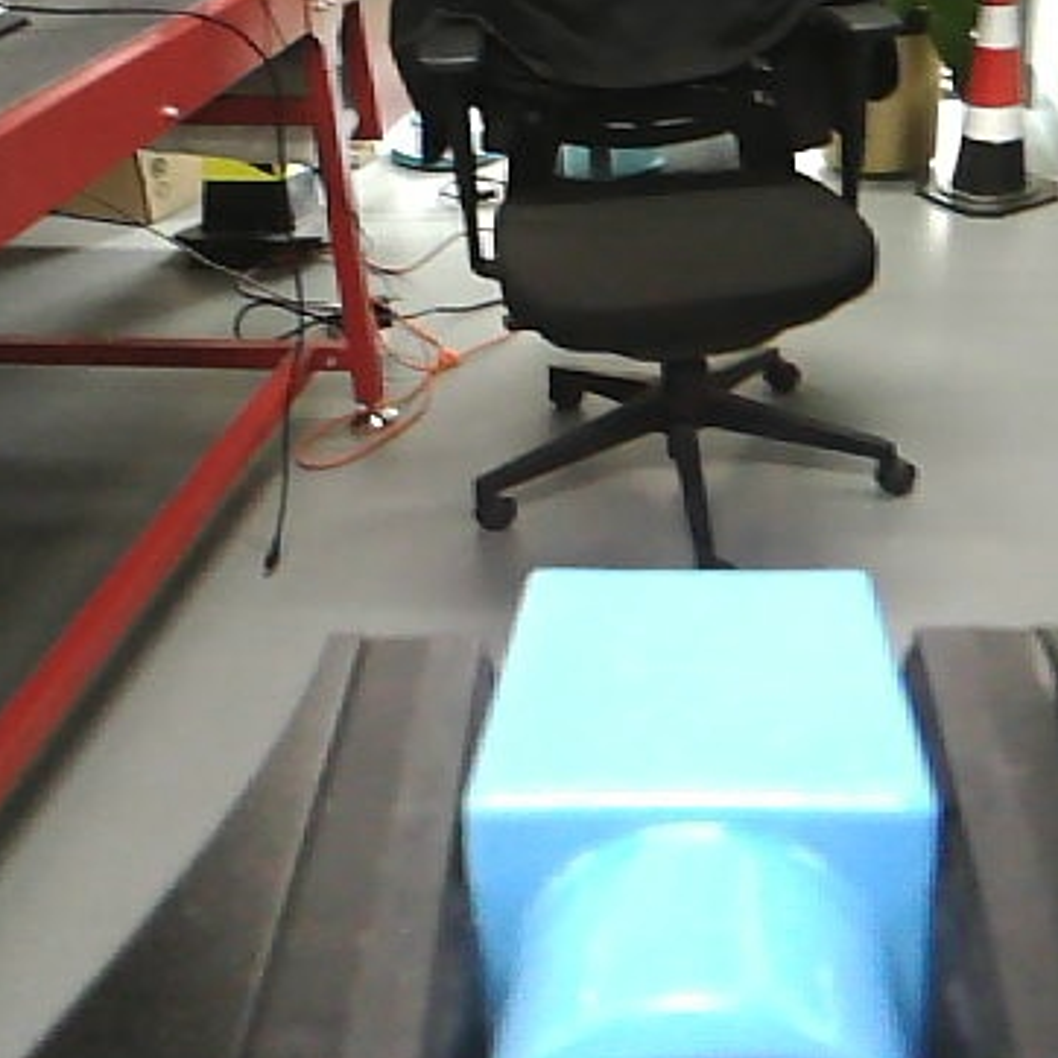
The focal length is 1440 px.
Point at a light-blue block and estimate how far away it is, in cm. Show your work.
Pixel: (702, 813)
Endpoints: (466, 831), (936, 831)
Size in the image = 936 - 466 = 470 px
Actual size: about 2.8 cm
Depth = focal length * actual size / size in the image = 1440 * 2.8 / 470 = 8.6 cm
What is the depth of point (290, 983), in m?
0.08
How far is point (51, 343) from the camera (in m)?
2.63
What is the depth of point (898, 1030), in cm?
8.3
